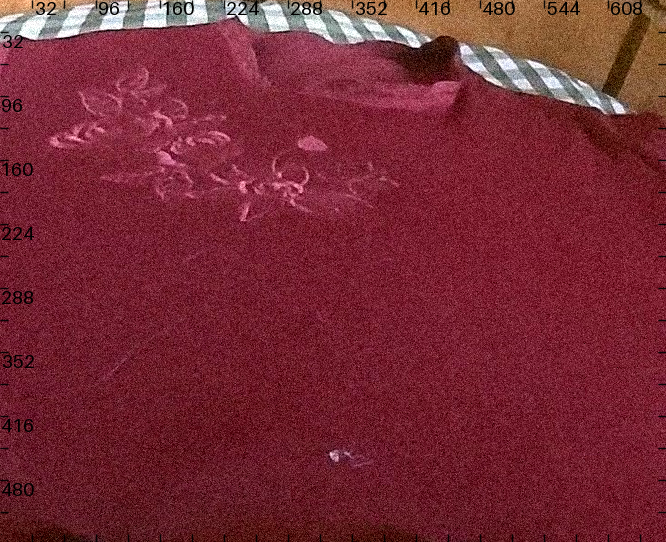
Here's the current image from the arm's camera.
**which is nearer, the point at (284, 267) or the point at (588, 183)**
the point at (284, 267)

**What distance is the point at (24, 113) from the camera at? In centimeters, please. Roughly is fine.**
21 centimeters

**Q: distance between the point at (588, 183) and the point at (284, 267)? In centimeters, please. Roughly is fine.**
19 centimeters

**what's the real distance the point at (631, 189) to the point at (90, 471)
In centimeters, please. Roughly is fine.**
30 centimeters

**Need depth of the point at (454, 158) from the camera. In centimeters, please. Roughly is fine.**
25 centimeters

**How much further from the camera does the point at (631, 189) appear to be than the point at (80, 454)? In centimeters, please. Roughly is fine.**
18 centimeters

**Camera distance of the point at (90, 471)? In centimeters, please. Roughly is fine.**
11 centimeters

